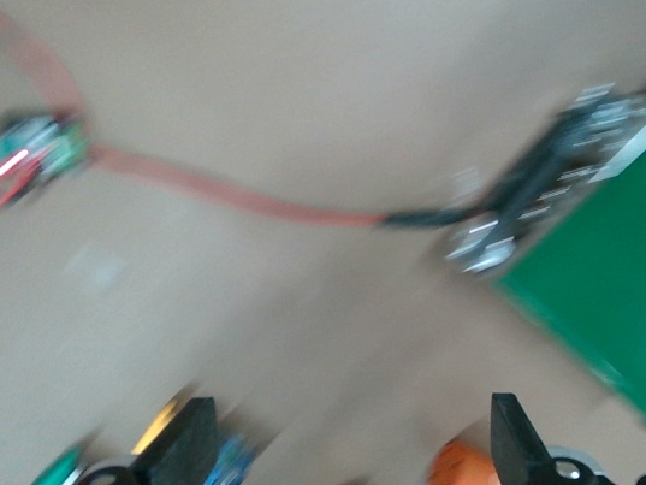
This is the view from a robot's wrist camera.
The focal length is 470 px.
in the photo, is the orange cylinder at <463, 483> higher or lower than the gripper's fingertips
In the photo, the orange cylinder at <463, 483> appears lower than the gripper's fingertips.
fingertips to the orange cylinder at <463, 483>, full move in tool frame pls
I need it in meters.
You'd move 0.065 meters to the right, 0.132 meters down and 0.154 meters forward.
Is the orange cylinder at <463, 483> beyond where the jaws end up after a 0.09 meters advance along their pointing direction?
Yes.
